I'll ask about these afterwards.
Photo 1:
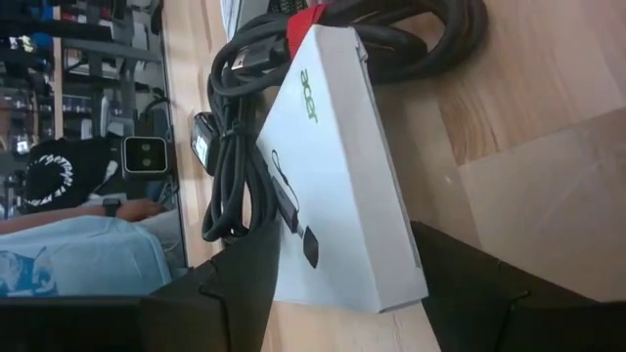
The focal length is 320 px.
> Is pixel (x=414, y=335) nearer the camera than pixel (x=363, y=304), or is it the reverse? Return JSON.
{"result": "pixel (x=363, y=304)"}
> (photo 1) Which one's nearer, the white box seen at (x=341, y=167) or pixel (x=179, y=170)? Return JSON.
{"result": "white box seen at (x=341, y=167)"}
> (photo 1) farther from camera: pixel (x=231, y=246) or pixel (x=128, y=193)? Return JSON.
{"result": "pixel (x=128, y=193)"}
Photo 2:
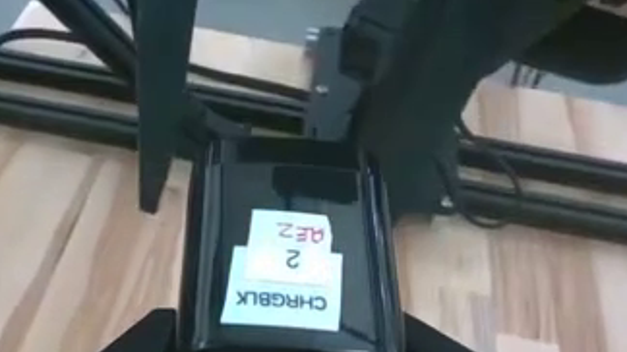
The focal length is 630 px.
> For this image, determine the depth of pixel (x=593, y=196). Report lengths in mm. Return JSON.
{"result_mm": 555}
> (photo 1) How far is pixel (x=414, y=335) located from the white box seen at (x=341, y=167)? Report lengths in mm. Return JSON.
{"result_mm": 82}
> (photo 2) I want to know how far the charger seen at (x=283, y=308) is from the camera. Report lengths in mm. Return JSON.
{"result_mm": 82}
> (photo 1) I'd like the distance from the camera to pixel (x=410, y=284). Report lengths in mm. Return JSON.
{"result_mm": 78}
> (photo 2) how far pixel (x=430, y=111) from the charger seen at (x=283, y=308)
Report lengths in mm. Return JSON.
{"result_mm": 63}
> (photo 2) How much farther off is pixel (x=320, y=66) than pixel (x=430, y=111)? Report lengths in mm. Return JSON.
{"result_mm": 460}
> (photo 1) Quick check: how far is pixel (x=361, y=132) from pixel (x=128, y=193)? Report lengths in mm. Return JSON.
{"result_mm": 2229}
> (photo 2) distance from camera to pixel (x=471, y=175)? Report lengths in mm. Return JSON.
{"result_mm": 543}
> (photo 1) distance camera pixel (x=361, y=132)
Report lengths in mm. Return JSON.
{"result_mm": 89}
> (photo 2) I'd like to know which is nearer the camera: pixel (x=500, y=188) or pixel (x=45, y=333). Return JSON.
{"result": "pixel (x=45, y=333)"}
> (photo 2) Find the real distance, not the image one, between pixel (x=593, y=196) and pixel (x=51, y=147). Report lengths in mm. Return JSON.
{"result_mm": 444}
